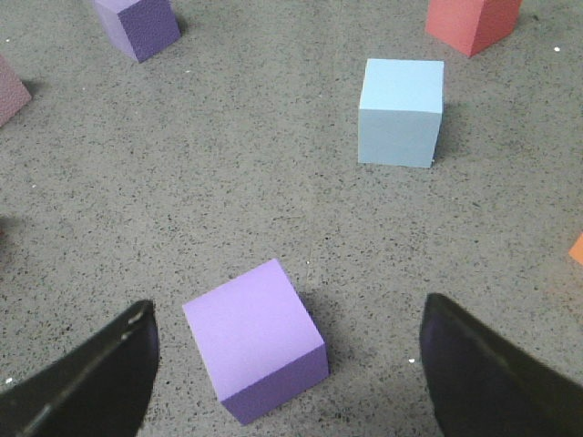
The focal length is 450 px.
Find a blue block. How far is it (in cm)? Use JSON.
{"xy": [402, 97], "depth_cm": 33.9}
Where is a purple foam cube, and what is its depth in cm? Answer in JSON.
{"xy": [260, 341], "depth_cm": 24.1}
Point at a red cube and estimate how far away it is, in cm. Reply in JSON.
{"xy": [470, 25], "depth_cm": 42.6}
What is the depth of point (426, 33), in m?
0.477
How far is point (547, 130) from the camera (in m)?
0.382
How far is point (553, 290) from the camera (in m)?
0.301
